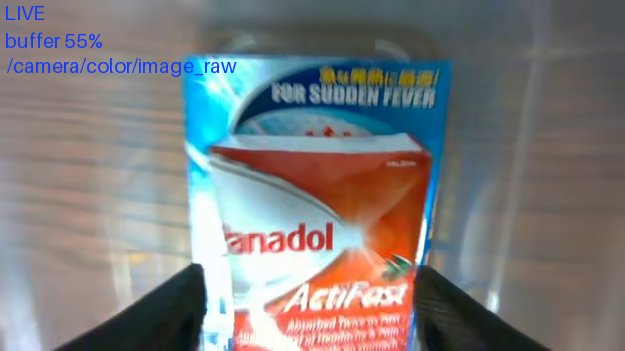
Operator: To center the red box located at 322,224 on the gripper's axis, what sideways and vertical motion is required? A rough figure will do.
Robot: Right: 4mm, then up: 11mm.
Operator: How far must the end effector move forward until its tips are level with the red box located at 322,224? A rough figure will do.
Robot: Roughly 18mm.
